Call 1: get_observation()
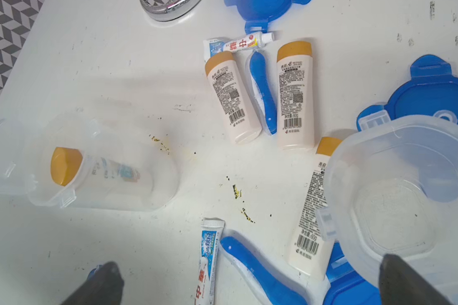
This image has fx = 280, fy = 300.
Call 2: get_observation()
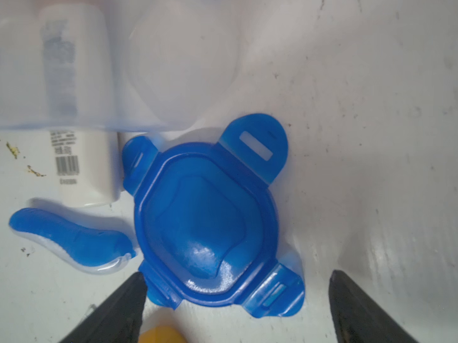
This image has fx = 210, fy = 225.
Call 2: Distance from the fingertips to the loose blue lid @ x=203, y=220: 3.0 cm.
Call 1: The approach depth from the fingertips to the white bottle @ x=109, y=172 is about 13.9 cm.
